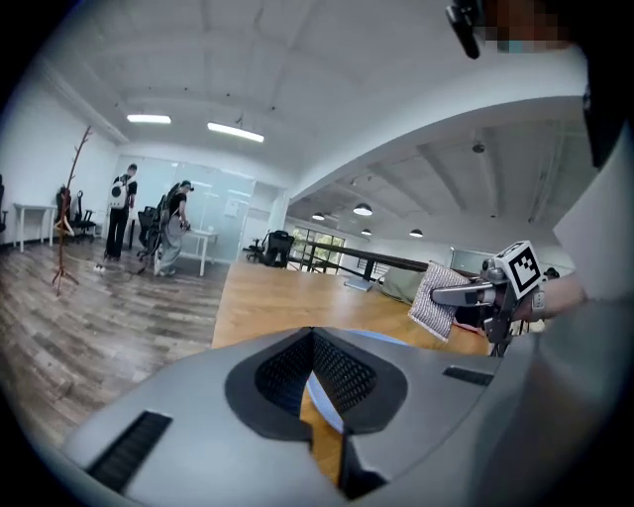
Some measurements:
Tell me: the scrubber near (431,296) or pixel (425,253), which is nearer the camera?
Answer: scrubber near (431,296)
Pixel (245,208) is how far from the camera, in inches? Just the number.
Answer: 142.0
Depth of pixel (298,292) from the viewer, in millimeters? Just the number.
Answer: 566
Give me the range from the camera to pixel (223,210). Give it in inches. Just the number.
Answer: 131.6
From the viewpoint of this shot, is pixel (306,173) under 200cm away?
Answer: no
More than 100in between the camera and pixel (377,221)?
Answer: yes
